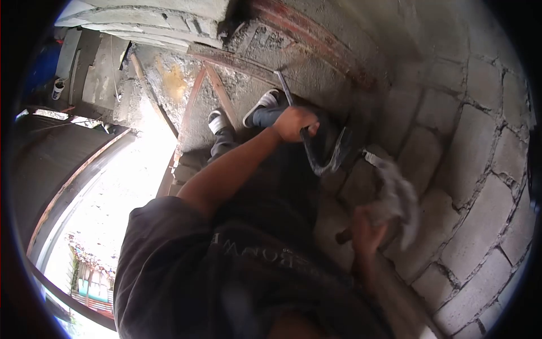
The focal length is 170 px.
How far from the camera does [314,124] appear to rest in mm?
388

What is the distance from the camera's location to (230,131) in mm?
1102

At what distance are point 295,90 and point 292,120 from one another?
19.71 inches

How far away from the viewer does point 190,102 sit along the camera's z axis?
1003 mm

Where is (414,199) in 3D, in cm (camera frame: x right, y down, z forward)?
(17.6, 3.7, 16.7)

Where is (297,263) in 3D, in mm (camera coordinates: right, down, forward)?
(30, 133, 221)

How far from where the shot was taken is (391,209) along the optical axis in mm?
197

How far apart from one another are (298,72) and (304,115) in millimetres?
515

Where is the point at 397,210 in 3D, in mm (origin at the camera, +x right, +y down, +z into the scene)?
(161, 54, 185)

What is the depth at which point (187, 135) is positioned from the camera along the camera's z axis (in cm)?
112.3

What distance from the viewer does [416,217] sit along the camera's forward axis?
165 mm

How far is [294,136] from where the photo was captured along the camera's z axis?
1.275ft

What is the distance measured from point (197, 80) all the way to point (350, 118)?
3.236ft

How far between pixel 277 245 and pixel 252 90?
2.999ft

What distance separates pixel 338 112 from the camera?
3.040 ft

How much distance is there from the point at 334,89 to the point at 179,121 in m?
1.191

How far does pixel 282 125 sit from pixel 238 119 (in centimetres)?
65.7

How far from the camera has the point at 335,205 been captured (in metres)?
0.959
